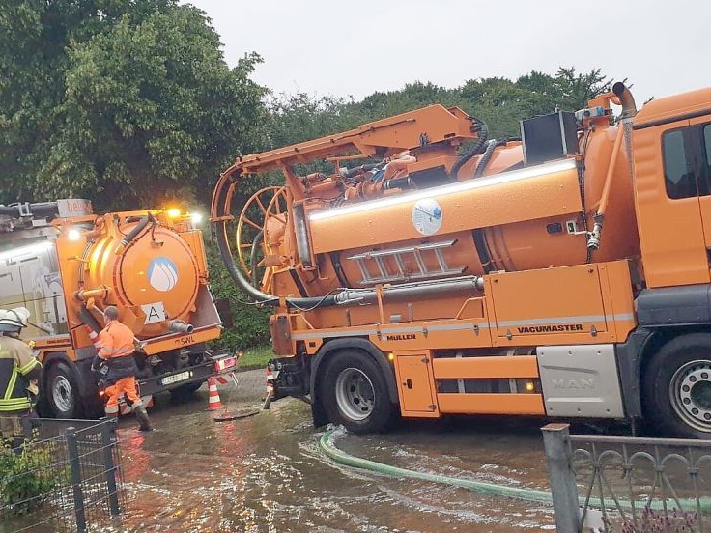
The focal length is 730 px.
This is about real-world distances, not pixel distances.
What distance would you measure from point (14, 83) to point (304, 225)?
409 inches

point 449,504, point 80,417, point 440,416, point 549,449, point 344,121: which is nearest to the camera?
point 549,449

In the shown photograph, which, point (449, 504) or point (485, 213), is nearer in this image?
point (449, 504)

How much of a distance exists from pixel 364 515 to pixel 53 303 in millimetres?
7231

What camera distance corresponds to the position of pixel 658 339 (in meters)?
5.59

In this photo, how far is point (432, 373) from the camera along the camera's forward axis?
6.97 m

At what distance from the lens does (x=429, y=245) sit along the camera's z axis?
7.05 metres

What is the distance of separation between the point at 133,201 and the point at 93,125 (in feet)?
7.53

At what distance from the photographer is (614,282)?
575cm

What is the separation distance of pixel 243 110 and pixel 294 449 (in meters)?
10.7

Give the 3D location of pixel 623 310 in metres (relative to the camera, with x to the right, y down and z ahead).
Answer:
(2.12, 0.35, 5.70)

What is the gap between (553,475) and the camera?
3385 millimetres

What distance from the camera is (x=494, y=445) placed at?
6.58m

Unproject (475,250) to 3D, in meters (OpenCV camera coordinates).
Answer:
(1.12, -0.15, 6.79)

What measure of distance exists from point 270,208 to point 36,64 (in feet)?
30.8

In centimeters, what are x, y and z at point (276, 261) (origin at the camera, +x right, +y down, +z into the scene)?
(-91, -6, 856)

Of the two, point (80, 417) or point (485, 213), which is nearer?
point (485, 213)

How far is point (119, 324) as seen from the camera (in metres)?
9.66

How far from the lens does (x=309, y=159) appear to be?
27.3ft

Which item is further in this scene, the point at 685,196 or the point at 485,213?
the point at 485,213

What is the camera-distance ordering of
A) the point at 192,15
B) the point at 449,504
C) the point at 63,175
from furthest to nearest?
the point at 192,15
the point at 63,175
the point at 449,504

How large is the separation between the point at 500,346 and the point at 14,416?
4.43 metres

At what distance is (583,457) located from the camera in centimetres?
348
